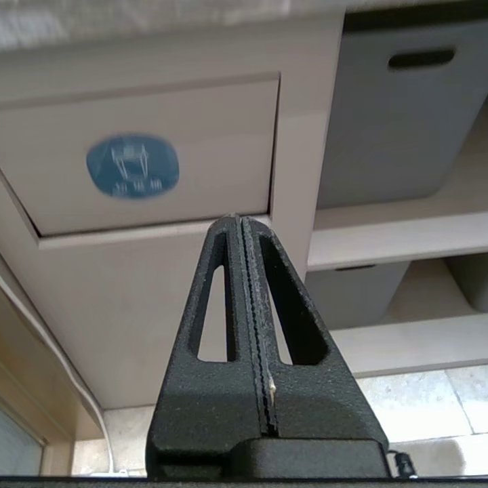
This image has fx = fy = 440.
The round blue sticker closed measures 9.8cm across.
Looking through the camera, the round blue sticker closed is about 47.1cm away.
